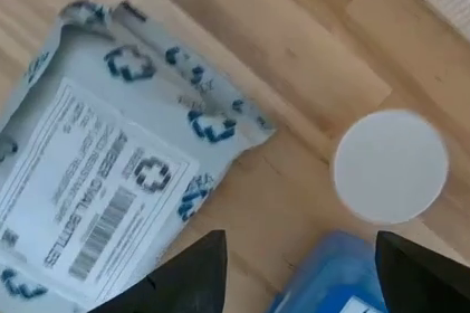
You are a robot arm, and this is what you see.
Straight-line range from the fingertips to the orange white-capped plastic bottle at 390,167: 55 millimetres.
